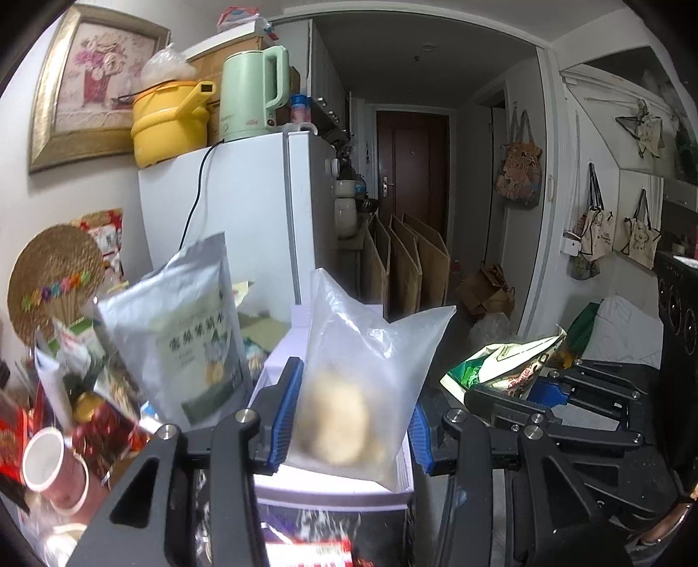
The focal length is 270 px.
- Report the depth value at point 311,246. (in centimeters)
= 57.6
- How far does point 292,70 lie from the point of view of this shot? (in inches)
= 28.6
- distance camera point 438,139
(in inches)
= 109.5
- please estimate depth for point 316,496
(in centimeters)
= 23.4
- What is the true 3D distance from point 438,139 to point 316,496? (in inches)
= 138.9
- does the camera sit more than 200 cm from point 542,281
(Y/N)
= N.
